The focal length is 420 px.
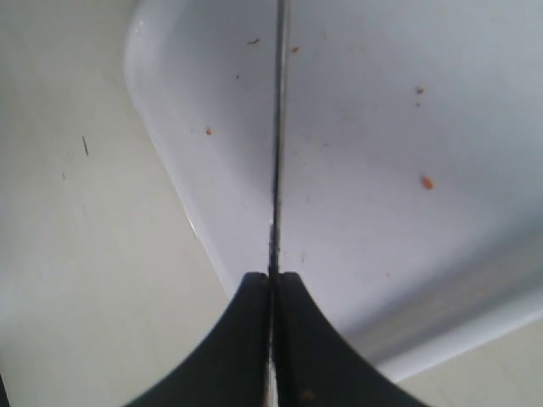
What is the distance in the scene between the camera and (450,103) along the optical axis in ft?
0.409

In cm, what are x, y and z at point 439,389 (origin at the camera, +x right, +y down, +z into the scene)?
(5.2, 6.2, 12.9)

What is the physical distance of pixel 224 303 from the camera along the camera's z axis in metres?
0.185

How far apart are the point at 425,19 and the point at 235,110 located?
8.2cm

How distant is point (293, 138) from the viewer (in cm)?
16.0

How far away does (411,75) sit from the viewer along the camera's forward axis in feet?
0.431

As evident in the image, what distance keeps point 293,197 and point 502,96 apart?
0.252 ft

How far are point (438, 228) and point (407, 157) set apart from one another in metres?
0.024

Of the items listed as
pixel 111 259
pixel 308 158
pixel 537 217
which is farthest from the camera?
pixel 111 259

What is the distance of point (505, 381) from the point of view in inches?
4.64

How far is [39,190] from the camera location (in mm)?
296

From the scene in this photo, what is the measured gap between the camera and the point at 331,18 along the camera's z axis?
14.9 cm

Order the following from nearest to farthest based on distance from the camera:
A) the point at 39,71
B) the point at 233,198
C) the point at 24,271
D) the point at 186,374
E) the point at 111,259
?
1. the point at 186,374
2. the point at 233,198
3. the point at 111,259
4. the point at 39,71
5. the point at 24,271

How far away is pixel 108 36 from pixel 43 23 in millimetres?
82

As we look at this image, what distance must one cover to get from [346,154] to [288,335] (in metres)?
0.078

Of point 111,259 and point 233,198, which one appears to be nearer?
point 233,198

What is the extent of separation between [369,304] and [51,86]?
0.820ft

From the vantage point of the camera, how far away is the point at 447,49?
12.5 cm

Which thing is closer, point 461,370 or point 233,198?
point 461,370

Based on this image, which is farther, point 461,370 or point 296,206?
point 296,206

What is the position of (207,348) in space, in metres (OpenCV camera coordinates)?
(-0.012, 0.030, 0.078)

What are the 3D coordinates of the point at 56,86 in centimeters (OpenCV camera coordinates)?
(-13.9, -6.6, 27.6)

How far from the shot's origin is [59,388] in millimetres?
286
